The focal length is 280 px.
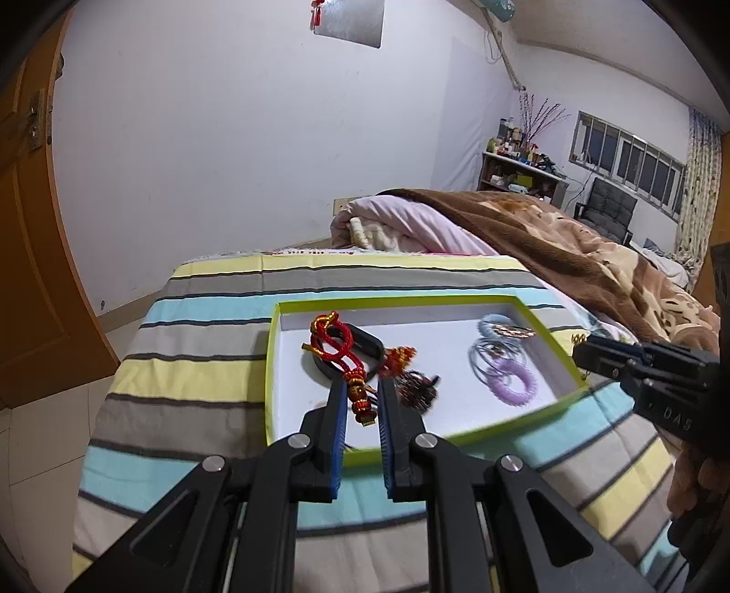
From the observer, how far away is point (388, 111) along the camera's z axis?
1231 mm

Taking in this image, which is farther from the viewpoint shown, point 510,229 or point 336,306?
point 510,229

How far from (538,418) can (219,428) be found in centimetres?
25.7

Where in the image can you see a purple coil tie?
(514, 381)

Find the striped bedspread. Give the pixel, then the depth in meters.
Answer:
[192, 383], 0.205 meters

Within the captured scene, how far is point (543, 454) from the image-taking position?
0.582ft

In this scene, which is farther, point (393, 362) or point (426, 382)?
point (393, 362)

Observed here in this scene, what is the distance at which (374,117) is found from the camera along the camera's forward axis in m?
1.209

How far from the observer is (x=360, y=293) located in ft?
1.100

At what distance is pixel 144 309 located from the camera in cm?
97.5

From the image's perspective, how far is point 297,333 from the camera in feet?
0.888

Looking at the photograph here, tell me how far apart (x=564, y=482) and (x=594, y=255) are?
977 millimetres

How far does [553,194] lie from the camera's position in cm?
171.9

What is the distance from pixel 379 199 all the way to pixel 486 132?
197.1 centimetres

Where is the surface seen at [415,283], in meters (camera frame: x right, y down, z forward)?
(0.073, -0.039, 0.366)

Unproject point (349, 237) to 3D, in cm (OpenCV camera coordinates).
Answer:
(-3.0, -20.5, 73.6)

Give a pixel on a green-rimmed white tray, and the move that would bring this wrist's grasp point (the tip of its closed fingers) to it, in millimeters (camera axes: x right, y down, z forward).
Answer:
(273, 366), offset (-67, 6, 76)

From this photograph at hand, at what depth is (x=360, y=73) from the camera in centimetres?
100.2

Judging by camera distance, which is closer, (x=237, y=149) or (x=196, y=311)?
(x=196, y=311)

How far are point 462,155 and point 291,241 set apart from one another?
1497mm
